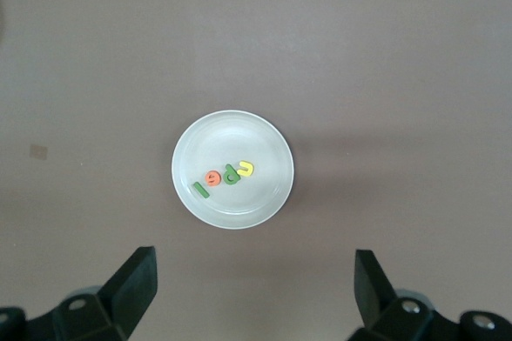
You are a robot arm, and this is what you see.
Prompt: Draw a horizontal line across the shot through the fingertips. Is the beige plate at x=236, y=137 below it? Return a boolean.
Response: false

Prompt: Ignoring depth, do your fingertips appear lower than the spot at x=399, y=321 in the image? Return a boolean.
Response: false

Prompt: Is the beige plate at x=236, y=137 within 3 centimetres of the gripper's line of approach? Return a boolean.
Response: false

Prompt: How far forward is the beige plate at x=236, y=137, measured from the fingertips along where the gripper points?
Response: about 0.397 metres

